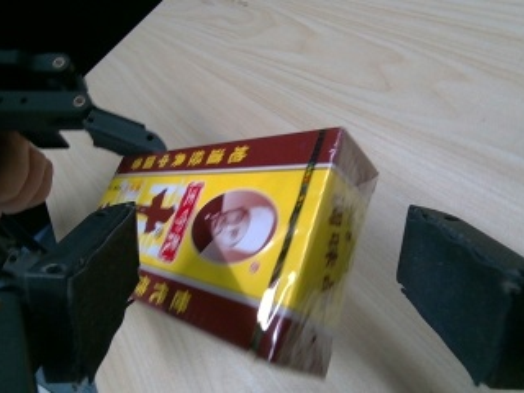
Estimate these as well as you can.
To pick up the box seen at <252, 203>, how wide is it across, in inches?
2.3 in

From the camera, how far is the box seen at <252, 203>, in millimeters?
101 mm

